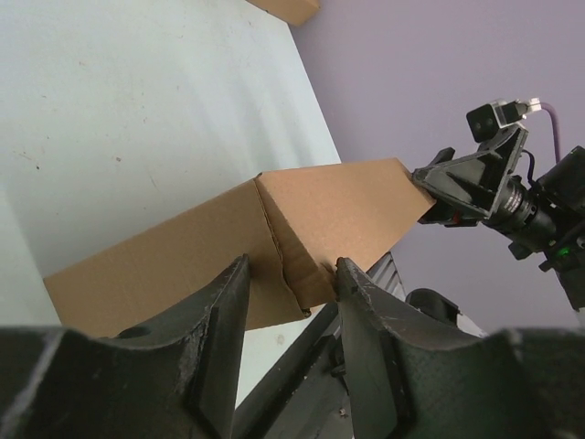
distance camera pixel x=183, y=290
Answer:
It's roughly 17.7 cm from the lens.
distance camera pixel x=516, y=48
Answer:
It's roughly 65.2 cm from the lens.
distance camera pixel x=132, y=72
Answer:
It's roughly 34.9 cm from the lens.
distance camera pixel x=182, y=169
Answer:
It's roughly 36.8 cm from the lens.
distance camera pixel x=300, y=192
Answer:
It's roughly 16.8 cm from the lens.
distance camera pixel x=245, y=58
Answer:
It's roughly 54.7 cm from the lens.
